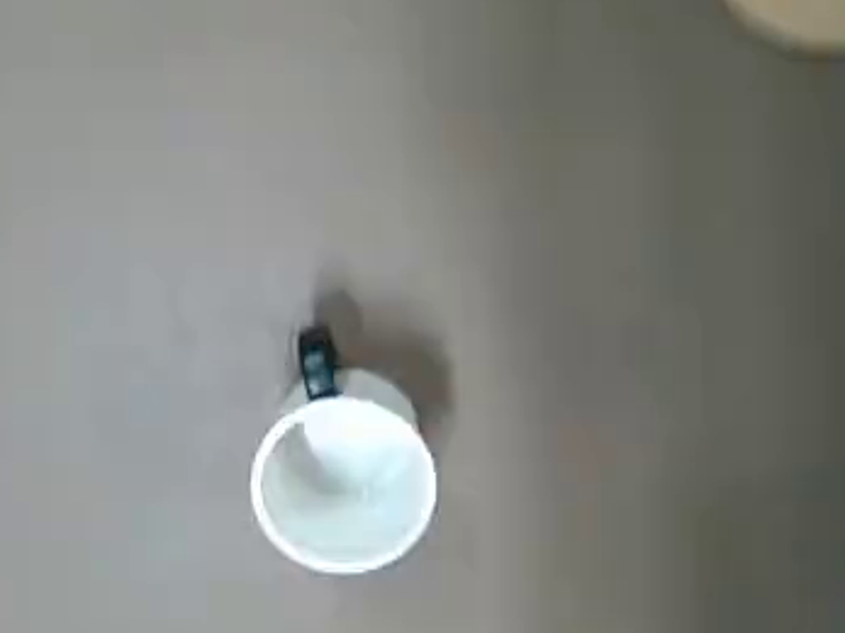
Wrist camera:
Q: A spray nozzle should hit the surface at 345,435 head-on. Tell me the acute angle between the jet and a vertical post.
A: 7 degrees
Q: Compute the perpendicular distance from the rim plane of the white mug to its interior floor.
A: 0.08 m
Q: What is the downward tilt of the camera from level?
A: 78 degrees
